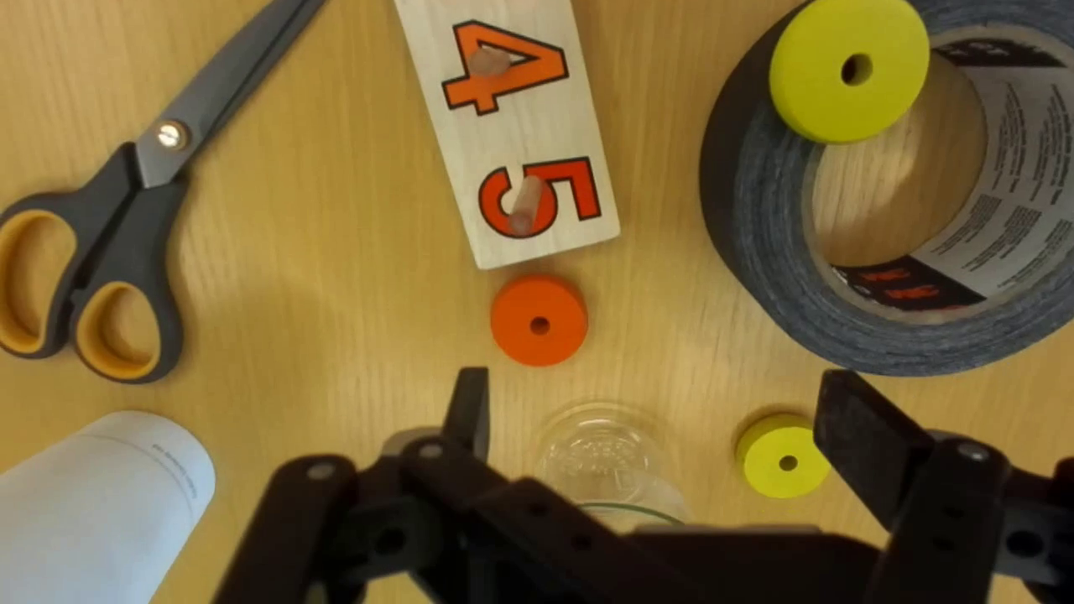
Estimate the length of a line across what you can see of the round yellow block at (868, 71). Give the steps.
Actual span ≈ 3.7 cm
Endpoints: (769, 71), (926, 71)
Span in pixels = 926 − 769 = 157 px
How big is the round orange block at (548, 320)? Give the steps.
Actual span ≈ 3.6 cm
Endpoints: (491, 320), (587, 320)
Span in pixels = 587 − 491 = 96 px
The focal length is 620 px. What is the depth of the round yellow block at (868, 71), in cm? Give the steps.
Depth = focal length × actual span / span in pixels = 620 × 3.7 / 157 = 14.6 cm
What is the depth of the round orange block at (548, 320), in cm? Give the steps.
Depth = focal length × actual span / span in pixels = 620 × 3.6 / 96 = 23.2 cm
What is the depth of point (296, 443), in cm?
26.2
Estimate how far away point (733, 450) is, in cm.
25.8
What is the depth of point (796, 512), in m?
0.270
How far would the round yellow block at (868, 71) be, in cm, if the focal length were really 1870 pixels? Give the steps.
Depth = focal length × actual span / span in pixels = 1870 × 3.7 / 157 = 44.1 cm
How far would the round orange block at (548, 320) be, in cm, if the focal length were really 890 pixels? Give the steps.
Depth = focal length × actual span / span in pixels = 890 × 3.6 / 96 = 33.4 cm
